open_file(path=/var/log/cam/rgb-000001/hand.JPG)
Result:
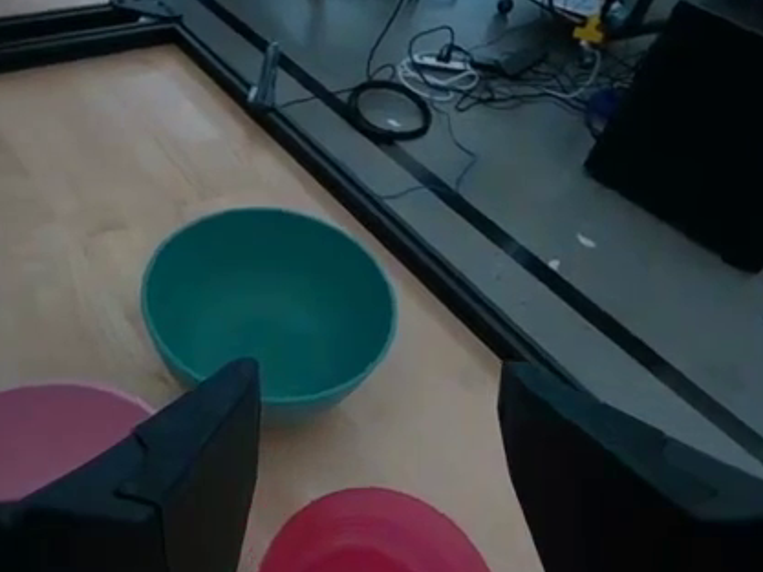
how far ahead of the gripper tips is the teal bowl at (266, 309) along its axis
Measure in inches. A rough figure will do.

12 in.

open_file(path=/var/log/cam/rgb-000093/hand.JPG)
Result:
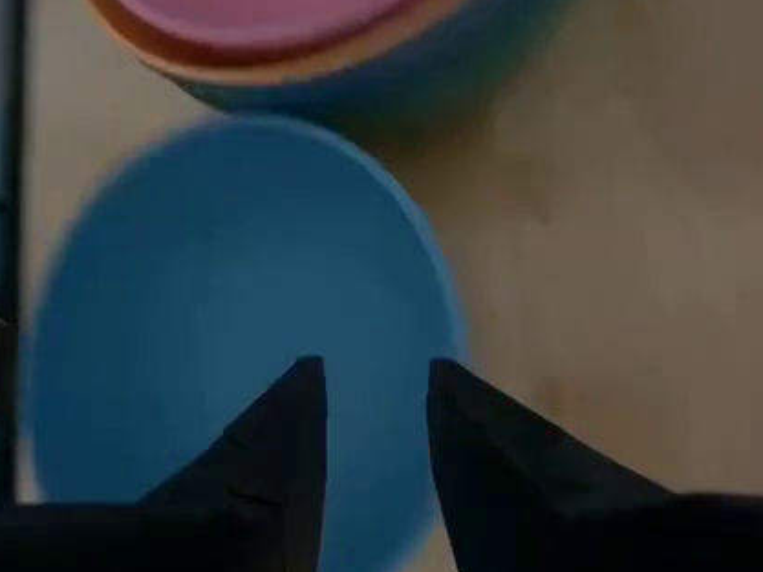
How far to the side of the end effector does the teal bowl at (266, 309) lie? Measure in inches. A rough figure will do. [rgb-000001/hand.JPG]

Left: 2 in.

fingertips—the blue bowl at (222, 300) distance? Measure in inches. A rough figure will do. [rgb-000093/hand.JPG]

5 in.

